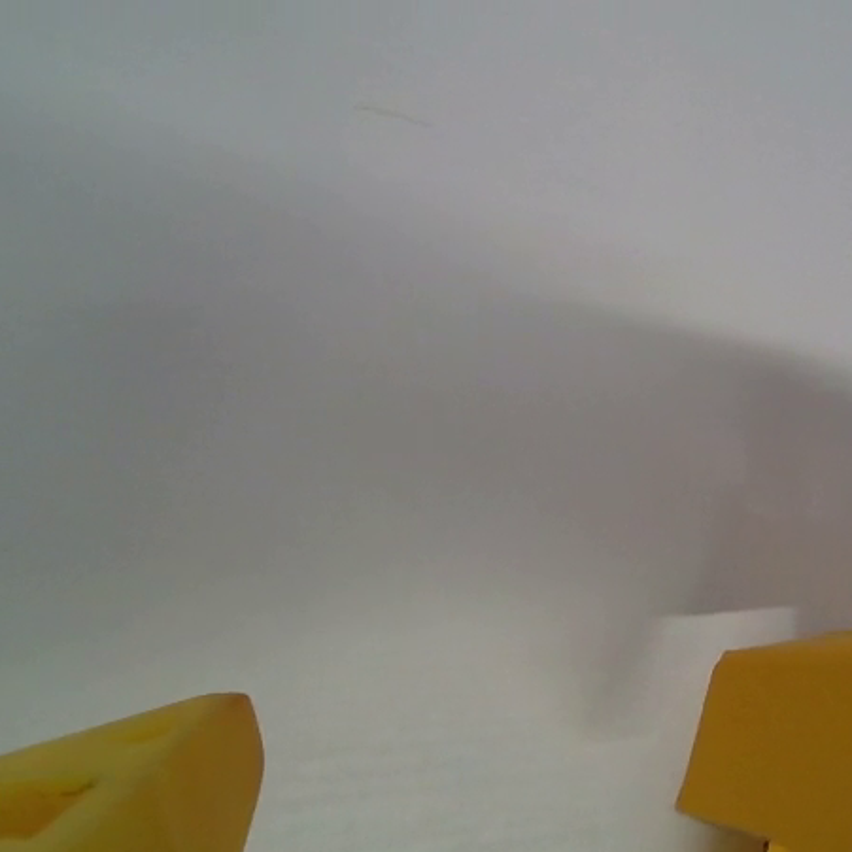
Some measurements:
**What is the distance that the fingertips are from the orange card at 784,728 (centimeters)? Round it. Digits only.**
10

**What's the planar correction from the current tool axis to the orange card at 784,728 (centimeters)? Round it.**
right: 6 / down: 6

